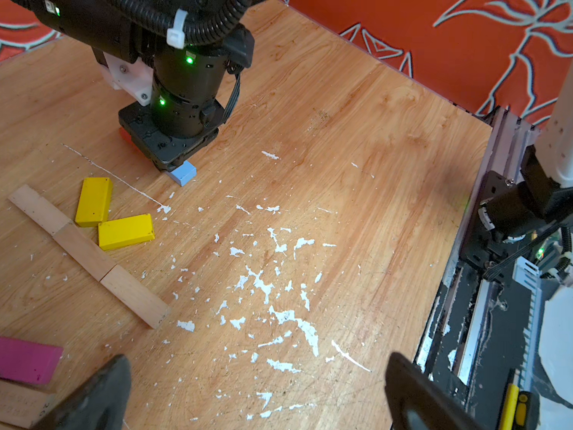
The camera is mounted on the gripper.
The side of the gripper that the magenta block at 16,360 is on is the left.
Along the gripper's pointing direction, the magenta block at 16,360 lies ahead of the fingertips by 4 in.
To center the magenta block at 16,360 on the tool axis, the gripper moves 9 in left and 5 in down.
